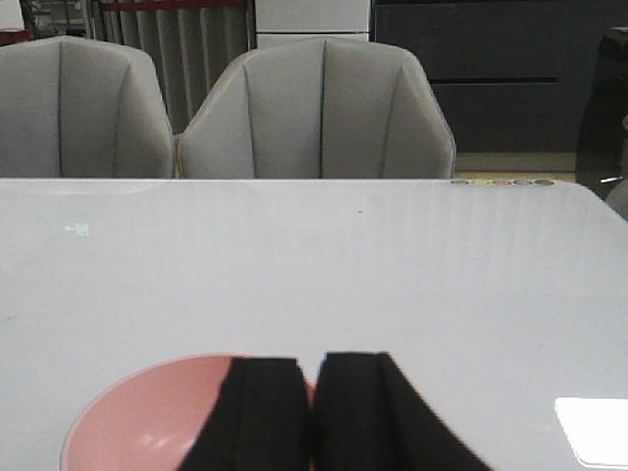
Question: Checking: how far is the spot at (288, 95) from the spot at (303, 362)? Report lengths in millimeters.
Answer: roughly 767 mm

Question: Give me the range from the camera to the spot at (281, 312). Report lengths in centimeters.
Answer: 54.2 cm.

